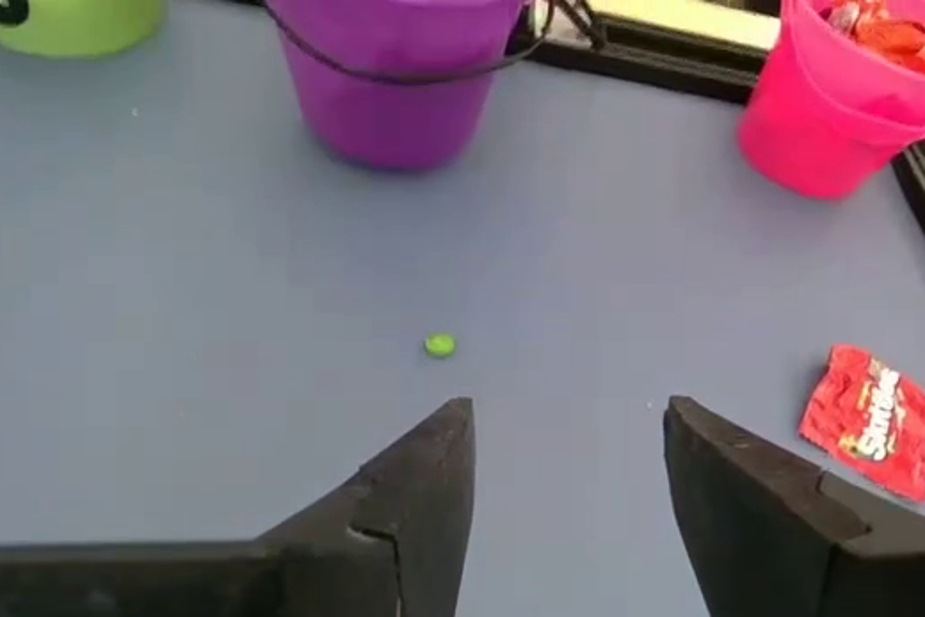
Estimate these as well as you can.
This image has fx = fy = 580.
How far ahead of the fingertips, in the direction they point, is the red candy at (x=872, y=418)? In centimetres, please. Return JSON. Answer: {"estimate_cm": 19.3}
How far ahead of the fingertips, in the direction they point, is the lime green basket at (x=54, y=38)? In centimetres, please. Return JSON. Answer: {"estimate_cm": 30.6}
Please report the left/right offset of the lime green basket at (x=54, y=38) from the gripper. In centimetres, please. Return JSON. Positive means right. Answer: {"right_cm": -30.5}
